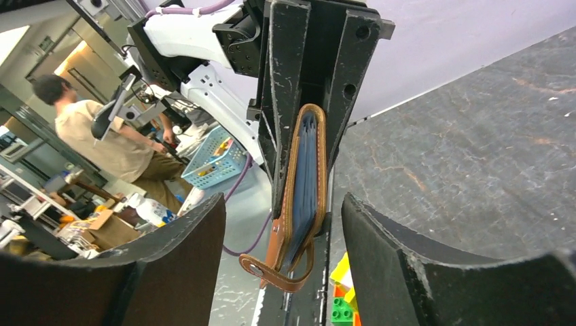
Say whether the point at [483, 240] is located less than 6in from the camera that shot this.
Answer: no
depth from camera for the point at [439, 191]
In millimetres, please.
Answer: The point at [439, 191] sits about 445mm away.
